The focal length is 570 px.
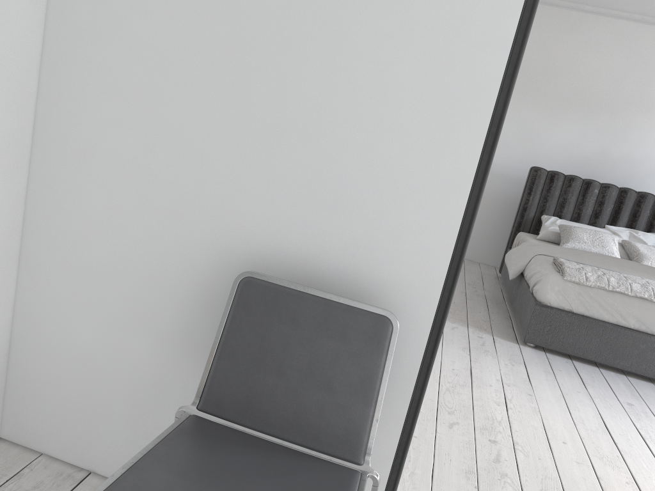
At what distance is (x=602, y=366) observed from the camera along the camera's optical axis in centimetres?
381

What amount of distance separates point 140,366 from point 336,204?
0.75 metres

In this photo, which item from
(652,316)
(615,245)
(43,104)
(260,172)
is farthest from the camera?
(615,245)

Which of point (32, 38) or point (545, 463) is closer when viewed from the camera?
point (32, 38)

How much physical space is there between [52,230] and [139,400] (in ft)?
1.81

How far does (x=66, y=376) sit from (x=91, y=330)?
0.18m

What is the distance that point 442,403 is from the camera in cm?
273

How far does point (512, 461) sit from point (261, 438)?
4.77 ft

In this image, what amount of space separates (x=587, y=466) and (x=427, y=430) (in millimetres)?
716

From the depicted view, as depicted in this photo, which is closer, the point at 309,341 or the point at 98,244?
the point at 309,341

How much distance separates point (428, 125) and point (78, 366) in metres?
1.22

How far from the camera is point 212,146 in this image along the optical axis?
4.85ft

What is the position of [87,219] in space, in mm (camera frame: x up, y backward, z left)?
(67, -1597, 674)

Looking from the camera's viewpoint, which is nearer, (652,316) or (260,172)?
(260,172)

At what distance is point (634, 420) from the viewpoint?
3.05m

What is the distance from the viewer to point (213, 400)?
4.55 feet

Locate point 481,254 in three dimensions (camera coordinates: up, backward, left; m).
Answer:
(-0.12, -6.28, -1.70)

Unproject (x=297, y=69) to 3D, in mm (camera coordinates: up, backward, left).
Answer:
(429, -1396, 73)

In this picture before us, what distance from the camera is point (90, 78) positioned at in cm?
152

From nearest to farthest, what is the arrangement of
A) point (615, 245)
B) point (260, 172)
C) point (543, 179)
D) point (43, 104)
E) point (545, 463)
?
point (260, 172) → point (43, 104) → point (545, 463) → point (615, 245) → point (543, 179)

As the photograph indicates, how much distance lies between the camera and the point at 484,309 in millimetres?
4490

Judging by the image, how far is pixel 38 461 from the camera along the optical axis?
1.74m

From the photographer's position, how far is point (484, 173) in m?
1.52
